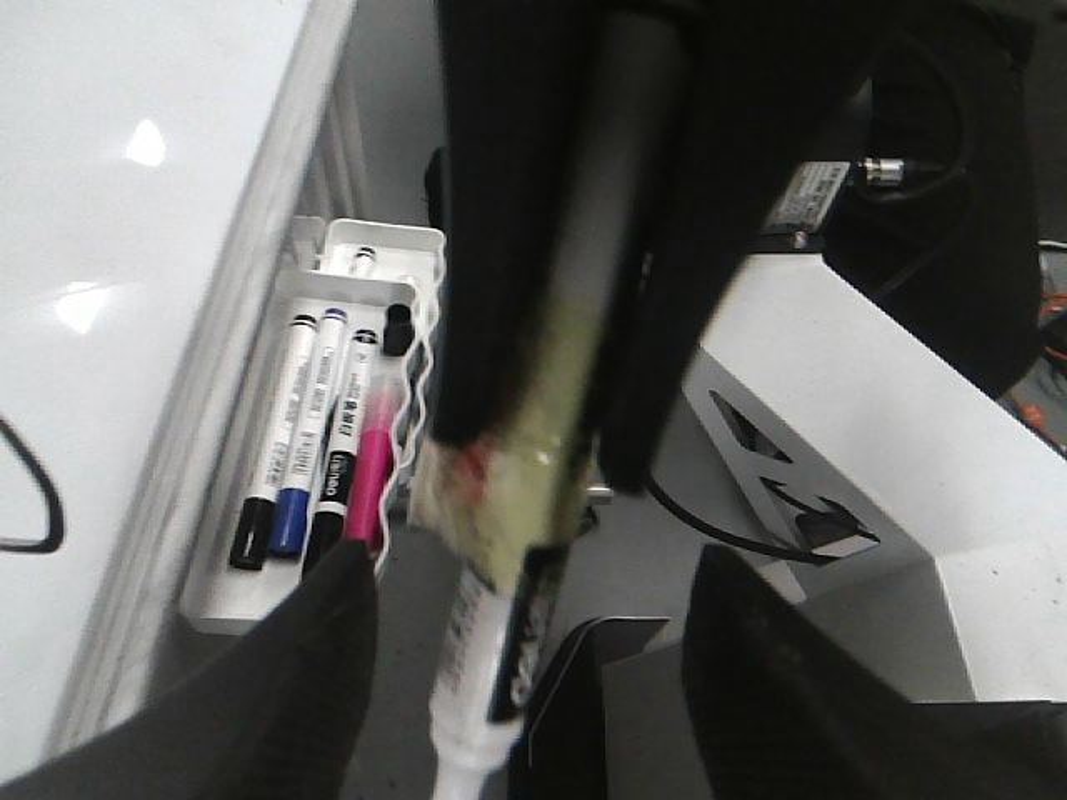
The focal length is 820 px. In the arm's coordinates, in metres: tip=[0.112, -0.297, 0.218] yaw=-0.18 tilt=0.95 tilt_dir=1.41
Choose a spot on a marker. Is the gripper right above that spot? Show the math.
Marker: pixel (492, 652)
Going straight down, the gripper lands at: (530, 618)
Gap right in the image: about -0.006 m
Gap up in the image: about -0.003 m
Image right, in the arm's axes = (cos(yaw), sin(yaw)) = (cos(-0.18), sin(-0.18)) = (0.984, -0.179)
Image up, in the arm's axes = (-sin(yaw), cos(yaw)) = (0.179, 0.984)
Move = gap right * image right + gap up * image up = -0.006 * (0.984, -0.179) + (-0.003) * (0.179, 0.984) = (-0.006, -0.002) m
New position = tip + move = (0.112, -0.297) + (-0.006, -0.002) = (0.106, -0.299) m
Length of the move = sqrt((-0.006)^2 + (-0.002)^2) = 0.006 m
Lined up (within 0.02 m)? 0.006 < 0.02, so yes
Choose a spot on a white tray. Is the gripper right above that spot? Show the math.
White tray: pixel (209, 609)
Going straight down, the gripper lands at: (530, 618)
Gap right in the image: about -0.140 m
Gap up in the image: about 0.076 m
Image right, in the arm's axes = (cos(yaw), sin(yaw)) = (cos(-0.18), sin(-0.18)) = (0.984, -0.179)
Image up, in the arm's axes = (-sin(yaw), cos(yaw)) = (0.179, 0.984)
Move = gap right * image right + gap up * image up = -0.140 * (0.984, -0.179) + 0.076 * (0.179, 0.984) = (-0.124, 0.100) m
New position = tip + move = (0.112, -0.297) + (-0.124, 0.100) = (-0.012, -0.197) m
Length of the move = sqrt((-0.124)^2 + 0.100^2) = 0.159 m
Lined up (within 0.02 m)? 0.159 >= 0.02, so no
